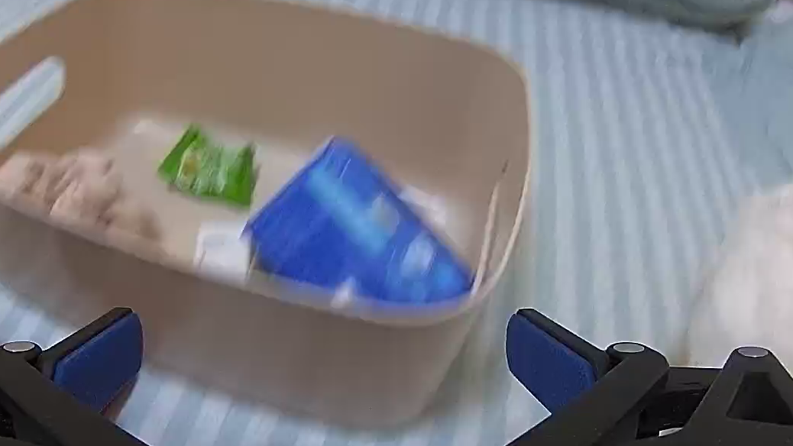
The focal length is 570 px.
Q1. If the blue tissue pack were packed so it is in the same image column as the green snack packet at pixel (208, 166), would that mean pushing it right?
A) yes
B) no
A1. B

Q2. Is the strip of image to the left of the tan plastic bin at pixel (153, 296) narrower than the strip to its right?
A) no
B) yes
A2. B

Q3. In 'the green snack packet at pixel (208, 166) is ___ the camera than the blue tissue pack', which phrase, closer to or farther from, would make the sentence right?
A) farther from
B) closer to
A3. A

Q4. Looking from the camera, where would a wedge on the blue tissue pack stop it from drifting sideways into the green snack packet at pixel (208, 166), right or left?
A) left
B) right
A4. A

